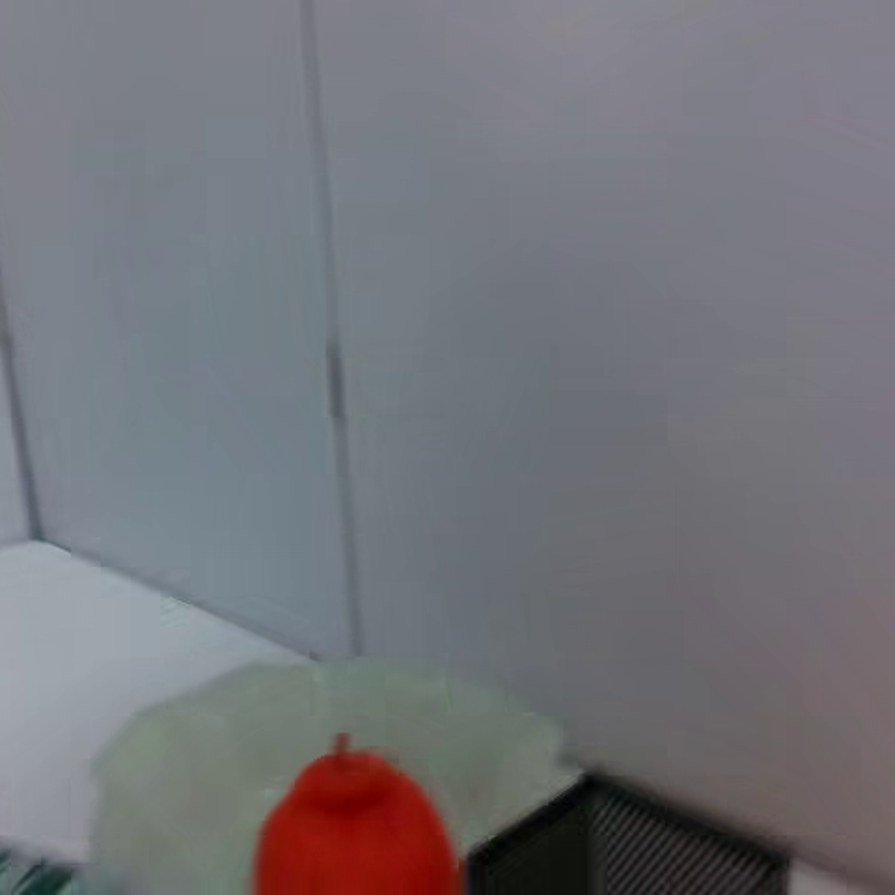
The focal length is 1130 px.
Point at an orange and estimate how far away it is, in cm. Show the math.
Pixel: (357, 828)
Endpoints: (271, 814), (437, 814)
Apparent size = 437 − 271 = 166 px
True size ≈ 6.9 cm
Distance = focal length × true size / apparent size = 1130 × 6.9 / 166 = 47.0 cm
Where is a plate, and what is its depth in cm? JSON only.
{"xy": [198, 754], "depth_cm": 56.0}
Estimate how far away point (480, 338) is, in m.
0.556
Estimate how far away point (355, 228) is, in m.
0.598
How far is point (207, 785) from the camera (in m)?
0.555
